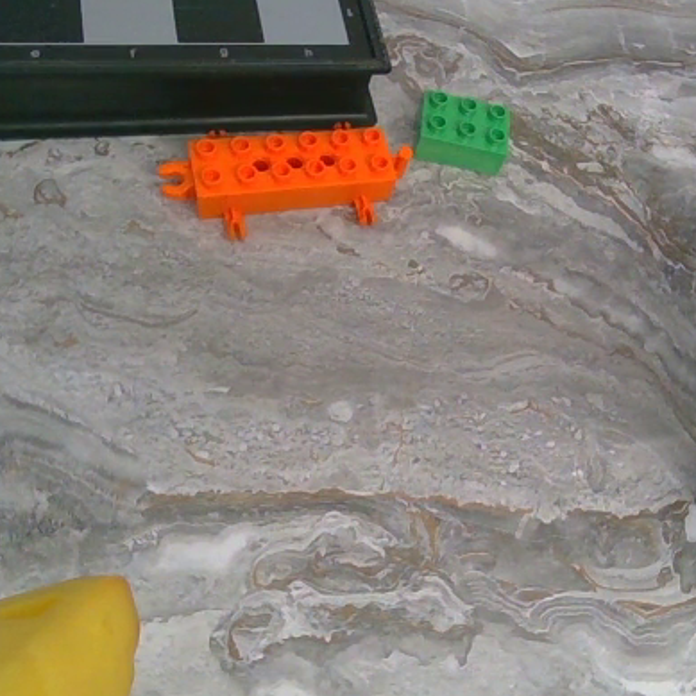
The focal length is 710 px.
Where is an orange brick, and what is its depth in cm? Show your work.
Location: (288, 172)
Endpoints: (162, 191), (405, 174)
Apparent size = √((405 - 162)² + (191 - 174)²) = 244 px
Actual size ≈ 11.8 cm
Depth = focal length × actual size / apparent size = 710 × 11.8 / 244 = 34.3 cm
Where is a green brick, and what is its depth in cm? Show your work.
Location: (464, 127)
Endpoints: (419, 123), (508, 143)
Apparent size = √((508 - 419)² + (143 - 123)²) = 91 px
Actual size ≈ 4.8 cm
Depth = focal length × actual size / apparent size = 710 × 4.8 / 91 = 37.5 cm
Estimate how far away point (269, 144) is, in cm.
33.7
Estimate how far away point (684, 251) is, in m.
0.40
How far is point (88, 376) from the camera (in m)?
0.29
